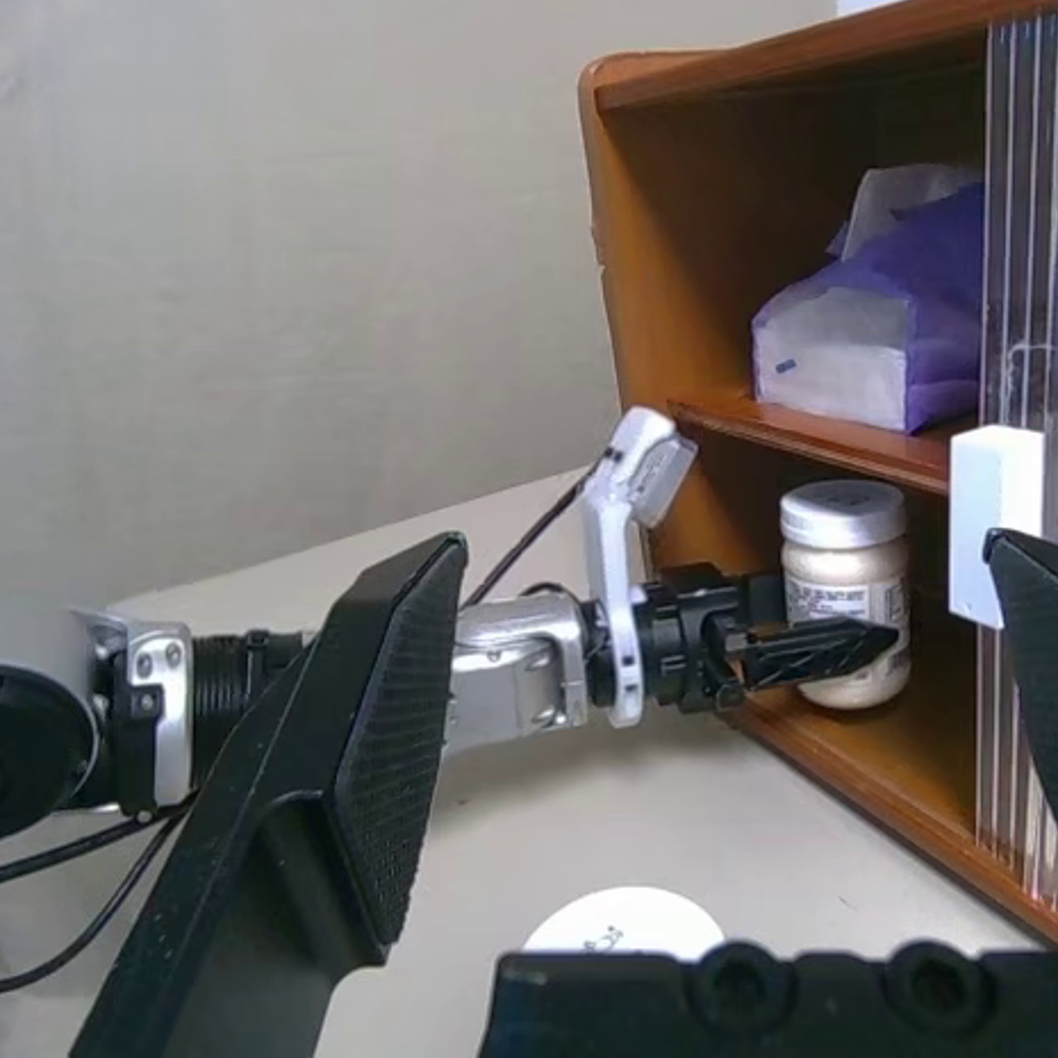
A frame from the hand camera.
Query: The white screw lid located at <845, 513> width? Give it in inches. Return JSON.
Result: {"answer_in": 1.9}
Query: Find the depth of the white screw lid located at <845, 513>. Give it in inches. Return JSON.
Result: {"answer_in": 14.1}
